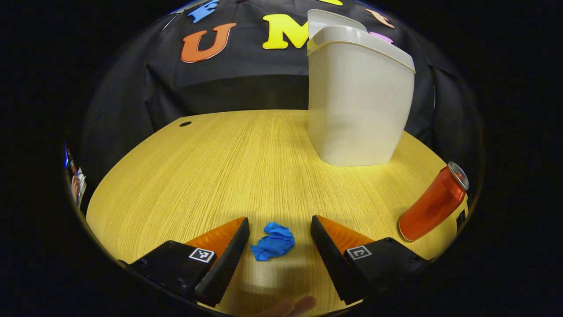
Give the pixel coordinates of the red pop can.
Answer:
(433,203)

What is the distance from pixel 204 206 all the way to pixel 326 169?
0.200 meters

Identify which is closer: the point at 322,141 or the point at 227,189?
the point at 227,189

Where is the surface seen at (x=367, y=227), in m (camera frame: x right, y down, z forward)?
(0.109, 0.092, 0.133)

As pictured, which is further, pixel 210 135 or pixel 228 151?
pixel 210 135

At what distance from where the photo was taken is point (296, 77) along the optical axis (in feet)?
1.509

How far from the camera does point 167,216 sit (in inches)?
5.28

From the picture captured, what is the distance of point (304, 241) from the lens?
126 millimetres

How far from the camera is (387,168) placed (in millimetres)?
233

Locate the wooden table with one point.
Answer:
(211, 163)

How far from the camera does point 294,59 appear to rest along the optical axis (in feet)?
1.362

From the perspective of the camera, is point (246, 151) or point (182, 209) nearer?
point (182, 209)

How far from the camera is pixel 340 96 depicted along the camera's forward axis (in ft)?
0.548

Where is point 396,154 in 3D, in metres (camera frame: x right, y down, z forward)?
(0.312, -0.023, 0.278)

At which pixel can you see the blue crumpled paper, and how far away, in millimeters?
[273,242], 117 millimeters

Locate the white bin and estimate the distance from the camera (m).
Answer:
(358, 101), 0.165 m

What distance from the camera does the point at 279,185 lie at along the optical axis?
0.199 m

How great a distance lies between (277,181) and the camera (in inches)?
8.12

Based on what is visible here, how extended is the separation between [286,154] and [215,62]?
1.817 ft

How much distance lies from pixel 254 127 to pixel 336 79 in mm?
287

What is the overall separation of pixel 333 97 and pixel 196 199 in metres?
0.257
